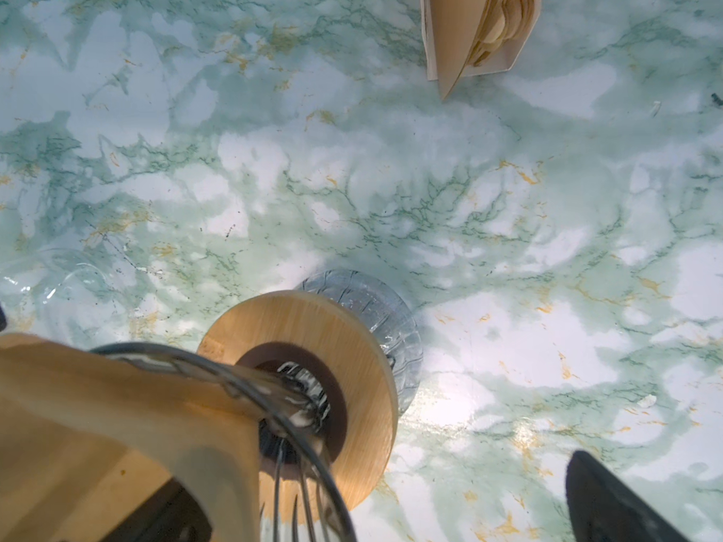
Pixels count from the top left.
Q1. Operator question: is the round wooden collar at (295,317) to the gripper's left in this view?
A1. Yes.

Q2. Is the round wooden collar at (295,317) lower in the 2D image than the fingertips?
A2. No.

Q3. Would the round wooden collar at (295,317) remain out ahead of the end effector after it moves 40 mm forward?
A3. Yes.

